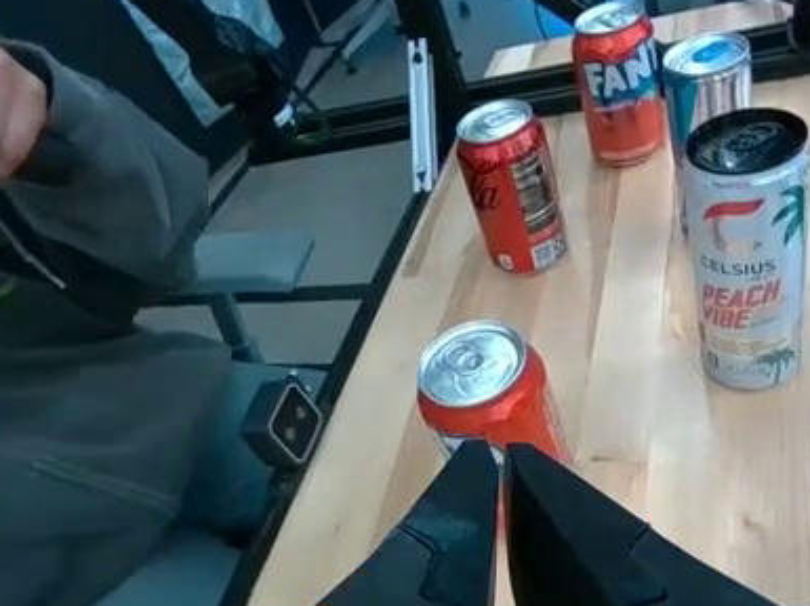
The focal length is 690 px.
- will need to grip the silver canned beverage at (747,169), how wide is it
Roughly is fine.
- Around 5 centimeters, I'd say.
- How long is the silver canned beverage at (747,169) in reality? Roughly is fine.
- I make the silver canned beverage at (747,169) about 16 centimeters.
- Depth to the silver canned beverage at (747,169), please. Roughly is fine.
- Depth: 31 centimeters.
